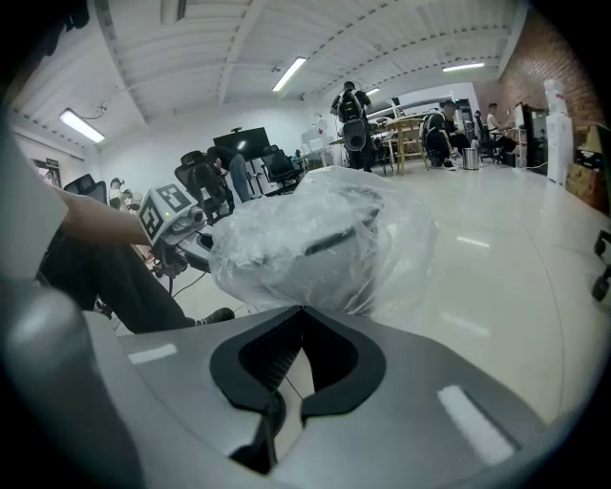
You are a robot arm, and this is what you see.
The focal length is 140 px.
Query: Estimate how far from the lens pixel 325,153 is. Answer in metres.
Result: 3.330 m
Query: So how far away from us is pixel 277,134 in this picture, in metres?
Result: 3.423 m
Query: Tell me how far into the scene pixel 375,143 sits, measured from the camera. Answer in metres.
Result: 3.530 m
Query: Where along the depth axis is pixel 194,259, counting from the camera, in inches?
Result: 8.0 in
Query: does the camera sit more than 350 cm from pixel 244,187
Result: No
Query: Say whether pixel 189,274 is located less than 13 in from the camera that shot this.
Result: No
